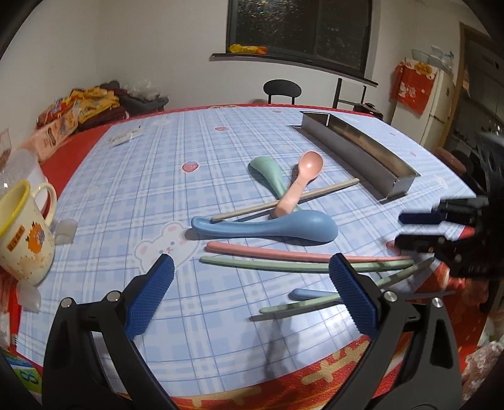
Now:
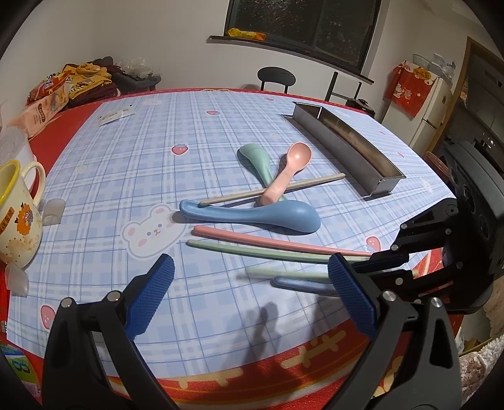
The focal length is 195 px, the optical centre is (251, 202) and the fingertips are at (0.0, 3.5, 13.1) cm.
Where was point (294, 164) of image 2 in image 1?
[306, 173]
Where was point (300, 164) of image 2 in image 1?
[312, 173]
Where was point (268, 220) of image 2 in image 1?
[283, 232]
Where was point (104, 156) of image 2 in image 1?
[115, 177]
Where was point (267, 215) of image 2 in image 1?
[282, 227]
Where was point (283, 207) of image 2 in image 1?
[297, 218]
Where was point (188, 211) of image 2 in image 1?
[200, 228]
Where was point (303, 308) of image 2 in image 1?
[323, 321]
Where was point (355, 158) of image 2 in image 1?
[368, 162]
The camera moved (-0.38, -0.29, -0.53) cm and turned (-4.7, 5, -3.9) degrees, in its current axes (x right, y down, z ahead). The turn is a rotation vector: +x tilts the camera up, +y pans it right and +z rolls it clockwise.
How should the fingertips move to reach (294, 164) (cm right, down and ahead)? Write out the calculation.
In image 1: (306, 173)
Lens distortion: small
With the camera's turn undone = (306, 173) rotated by (4.7, -5, 3.9) degrees = (291, 160)
Disparity in y = 160 - 164 = -4 px, too small to triangulate
Estimated depth ≈ 26.0 cm
Right of the camera ≈ 5.9 cm
Down from the camera ≈ -5.3 cm
Offset = (right, down, depth) - fingertips = (5.9, -5.3, 26.0) - (0.0, 3.5, 13.1) = (5.9, -8.8, 12.9) cm
Would closing now pinch that exact spot? no
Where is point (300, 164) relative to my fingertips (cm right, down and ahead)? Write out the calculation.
In image 1: (312, 173)
Lens distortion: small
With the camera's turn undone = (312, 173) rotated by (4.7, -5, 3.9) degrees = (297, 161)
Disparity in x = 297 - 300 = -3 px, too small to triangulate
Estimated depth ≈ 27.0 cm
Right of the camera ≈ 6.9 cm
Down from the camera ≈ -5.5 cm
Offset = (right, down, depth) - fingertips = (6.9, -5.5, 27.0) - (0.0, 3.5, 13.1) = (6.9, -9.0, 13.9) cm
Would closing now pinch that exact spot? no
